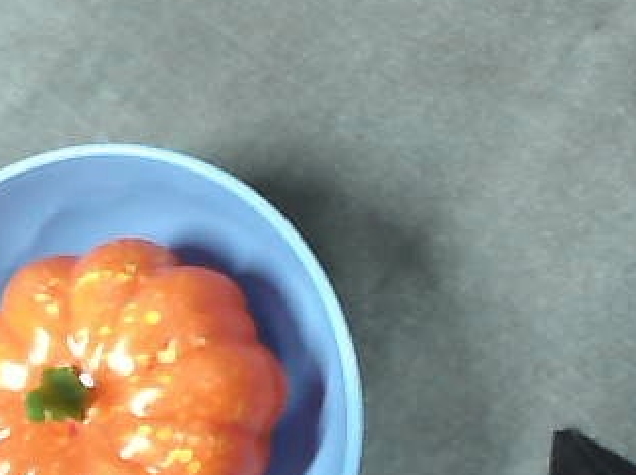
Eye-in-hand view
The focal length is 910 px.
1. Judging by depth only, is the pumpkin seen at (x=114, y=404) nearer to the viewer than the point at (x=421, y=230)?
Yes.
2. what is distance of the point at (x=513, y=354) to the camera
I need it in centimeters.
25 centimeters.
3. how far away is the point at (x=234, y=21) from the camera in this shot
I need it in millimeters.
289 millimeters.
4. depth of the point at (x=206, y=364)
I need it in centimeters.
21 centimeters.
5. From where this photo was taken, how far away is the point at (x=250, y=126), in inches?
11 inches.
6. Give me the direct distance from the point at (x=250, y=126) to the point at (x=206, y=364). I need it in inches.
4 inches.
